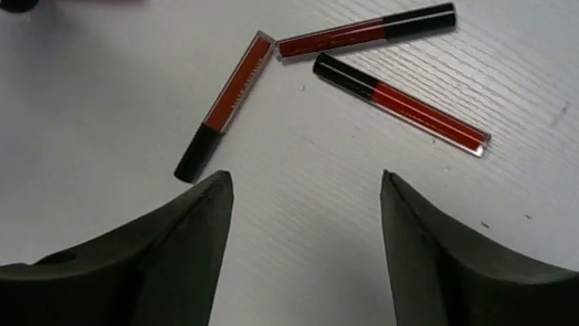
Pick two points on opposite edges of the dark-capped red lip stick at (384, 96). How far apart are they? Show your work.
Real span ≈ 10.3 cm
Endpoints: (315, 62), (486, 147)
Apparent span = √((486 − 315)² + (147 − 62)²) = 191 px
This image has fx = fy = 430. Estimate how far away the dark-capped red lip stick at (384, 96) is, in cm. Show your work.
Distance from the camera = focal length × real span ÷ apparent span = 430 × 10.3 ÷ 191 = 23.2 cm
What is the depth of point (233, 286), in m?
0.264
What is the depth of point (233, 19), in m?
0.273
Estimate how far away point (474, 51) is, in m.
0.233
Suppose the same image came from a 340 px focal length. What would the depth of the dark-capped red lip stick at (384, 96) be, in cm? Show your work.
Distance from the camera = focal length × real span ÷ apparent span = 340 × 10.3 ÷ 191 = 18.3 cm
